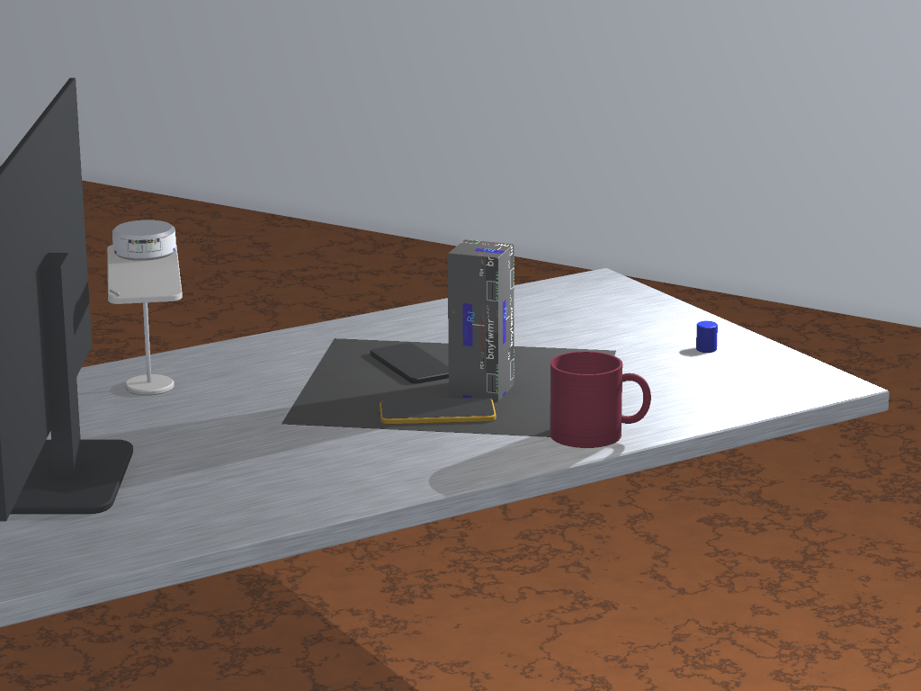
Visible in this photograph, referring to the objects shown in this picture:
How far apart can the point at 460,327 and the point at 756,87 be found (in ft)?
9.449

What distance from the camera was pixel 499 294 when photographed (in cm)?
301.0

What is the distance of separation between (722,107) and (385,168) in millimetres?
1079

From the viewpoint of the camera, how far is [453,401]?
3.032 metres

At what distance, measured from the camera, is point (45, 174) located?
2737 millimetres

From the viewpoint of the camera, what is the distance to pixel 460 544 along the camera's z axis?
4459mm

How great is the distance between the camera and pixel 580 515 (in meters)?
4.593

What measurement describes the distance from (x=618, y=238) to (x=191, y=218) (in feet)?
4.374

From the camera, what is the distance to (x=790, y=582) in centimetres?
428.6

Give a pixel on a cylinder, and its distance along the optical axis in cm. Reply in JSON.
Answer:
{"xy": [706, 336], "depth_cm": 322.8}

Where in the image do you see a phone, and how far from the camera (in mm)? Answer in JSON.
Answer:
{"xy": [411, 363], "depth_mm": 3178}

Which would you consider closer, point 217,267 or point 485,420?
point 485,420

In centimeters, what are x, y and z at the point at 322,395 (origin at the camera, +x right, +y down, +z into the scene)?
(-18.5, 6.7, 308.1)

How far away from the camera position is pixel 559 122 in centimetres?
609.0

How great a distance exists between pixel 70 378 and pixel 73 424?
0.191 feet

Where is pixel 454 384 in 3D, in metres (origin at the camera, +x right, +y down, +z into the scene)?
(-0.008, 0.052, 3.065)

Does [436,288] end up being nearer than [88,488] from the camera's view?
No

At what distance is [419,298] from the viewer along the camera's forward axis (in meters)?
5.938

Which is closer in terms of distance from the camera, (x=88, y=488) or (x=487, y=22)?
(x=88, y=488)
